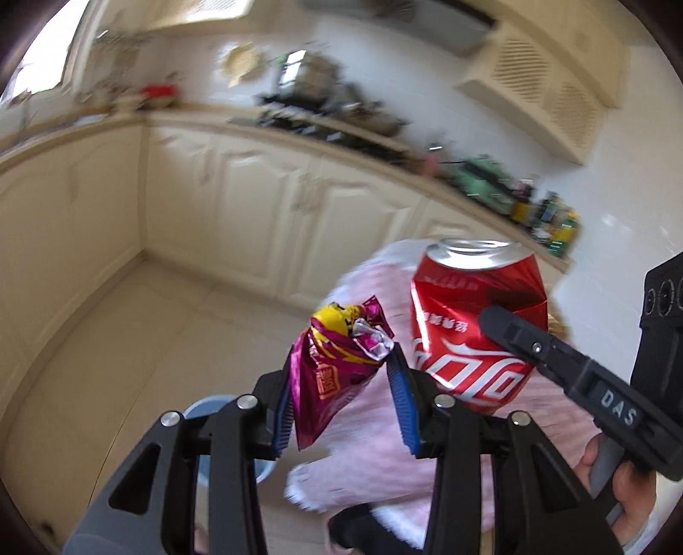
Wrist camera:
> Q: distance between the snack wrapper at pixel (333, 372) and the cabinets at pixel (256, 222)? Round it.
99 centimeters
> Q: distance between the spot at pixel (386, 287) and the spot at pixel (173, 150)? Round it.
106 centimeters
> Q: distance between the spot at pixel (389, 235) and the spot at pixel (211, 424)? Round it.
94 centimeters
